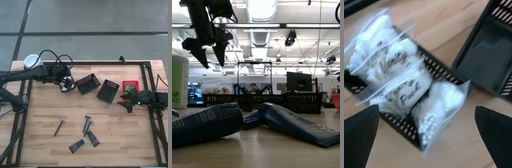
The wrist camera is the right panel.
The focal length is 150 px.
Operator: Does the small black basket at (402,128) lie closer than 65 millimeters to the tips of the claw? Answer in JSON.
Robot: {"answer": false}
